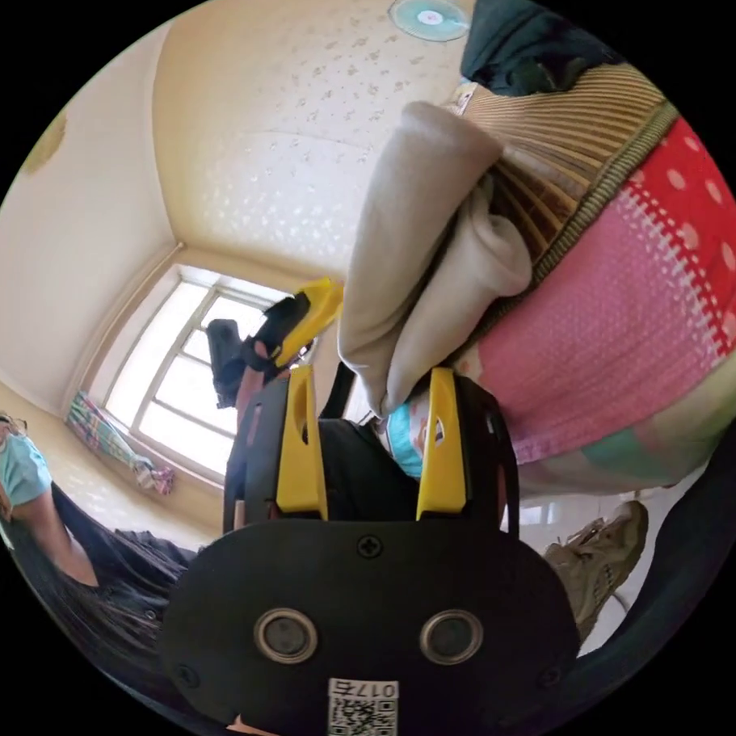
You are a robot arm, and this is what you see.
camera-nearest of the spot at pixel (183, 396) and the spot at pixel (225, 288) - The spot at pixel (183, 396).
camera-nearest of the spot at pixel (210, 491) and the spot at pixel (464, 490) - The spot at pixel (464, 490).
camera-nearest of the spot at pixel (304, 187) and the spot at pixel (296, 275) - The spot at pixel (304, 187).
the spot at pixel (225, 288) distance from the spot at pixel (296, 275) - 89 centimetres.
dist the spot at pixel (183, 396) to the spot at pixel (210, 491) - 94 centimetres.
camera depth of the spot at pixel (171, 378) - 178 centimetres.
